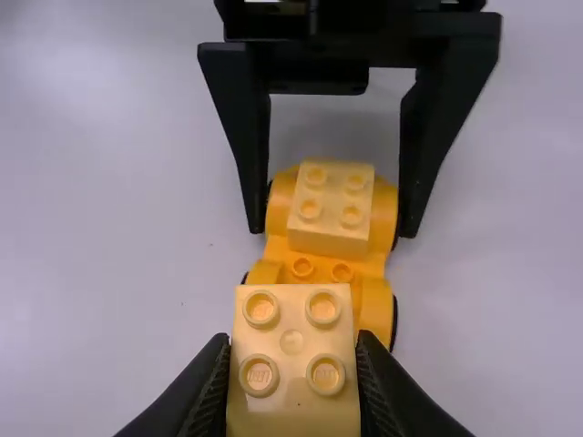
In this photo, of point x=557, y=44 and point x=567, y=113, the more distant one is point x=557, y=44.
Along the camera's viewing axis, point x=140, y=74 is 24.9 cm out.
Comparing point x=76, y=284 with point x=32, y=412, the nearer to the camera is point x=32, y=412.
